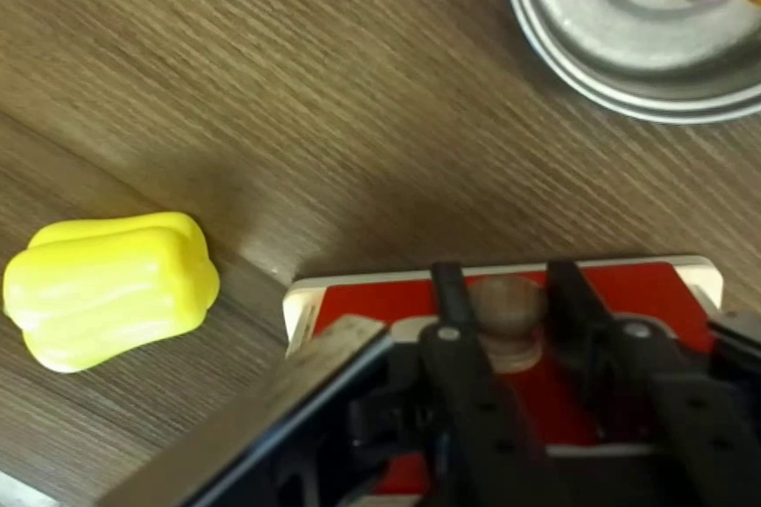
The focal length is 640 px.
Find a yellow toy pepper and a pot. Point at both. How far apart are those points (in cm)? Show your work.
Yellow toy pepper: at (109, 282), depth ≈ 20.1 cm
Pot: at (679, 61), depth ≈ 19.2 cm
Offset in the image plane ≈ 18.6 cm
Depth offset = 20.1 - 19.2 = 0.9 cm
Distance = sqrt(offset in the image plane^2 + depth offset^2) = sqrt(18.6^2 + 0.9^2) = 18.6 cm
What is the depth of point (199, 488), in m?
0.086
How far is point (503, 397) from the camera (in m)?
0.099
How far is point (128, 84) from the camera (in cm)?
21.4
